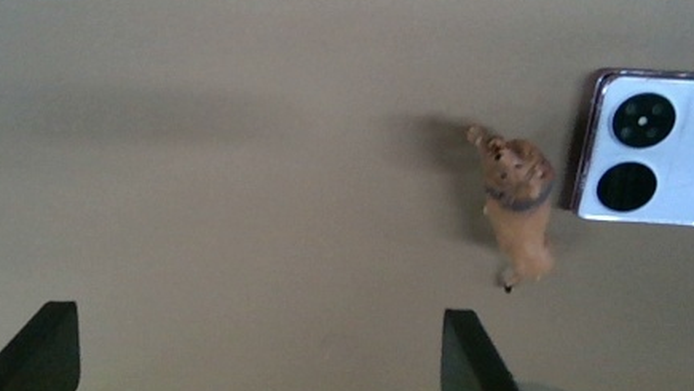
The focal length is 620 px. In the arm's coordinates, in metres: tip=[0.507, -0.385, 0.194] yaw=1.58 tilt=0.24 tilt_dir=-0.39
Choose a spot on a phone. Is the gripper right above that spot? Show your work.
Phone: at (662, 128)
Spot straight below the gripper: (315, 111)
Gap right in the image ≈ 0.186 m
Gap up in the image ≈ -0.003 m
Image right, in the arm's axes = (cos(yaw), sin(yaw)) = (cos(1.58), sin(1.58)) = (-0.009, 1.000)
Image up, in the arm's axes = (-sin(yaw), cos(yaw)) = (-1.000, -0.009)
Move = gap right * image right + gap up * image up = 0.186 * (-0.009, 1.000) + (-0.003) * (-1.000, -0.009) = (0.001, 0.186) m
New position = tip + move = (0.507, -0.385) + (0.001, 0.186) = (0.508, -0.199) m
Length of the move = sqrt(0.001^2 + 0.186^2) = 0.186 m
Lined up (within 0.02 m)? 0.186 >= 0.02, so no
